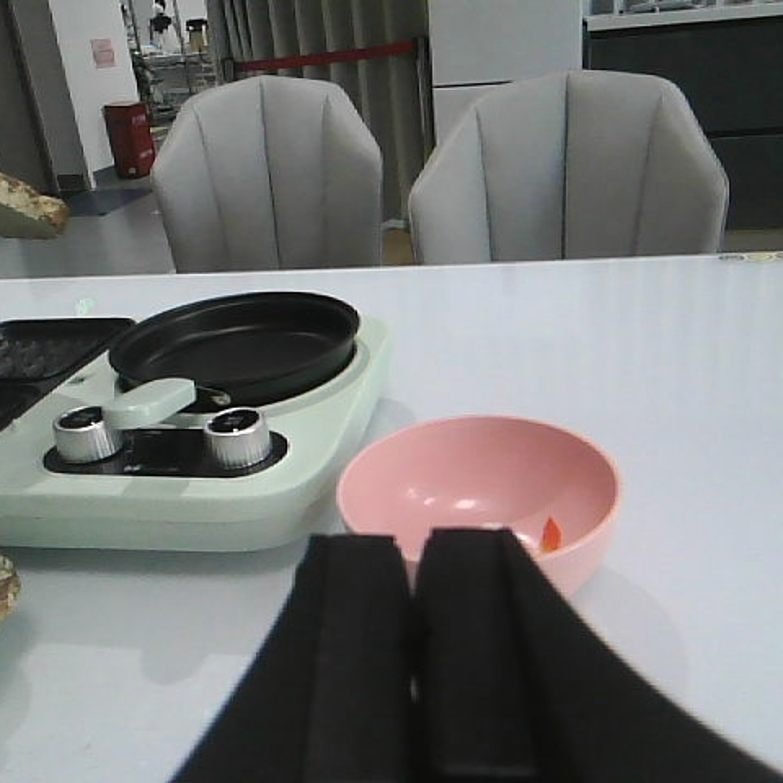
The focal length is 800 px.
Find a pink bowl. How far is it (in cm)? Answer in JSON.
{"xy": [465, 472], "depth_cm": 43.2}
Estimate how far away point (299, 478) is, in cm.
39.5
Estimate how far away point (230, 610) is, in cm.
39.8
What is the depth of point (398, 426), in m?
0.561
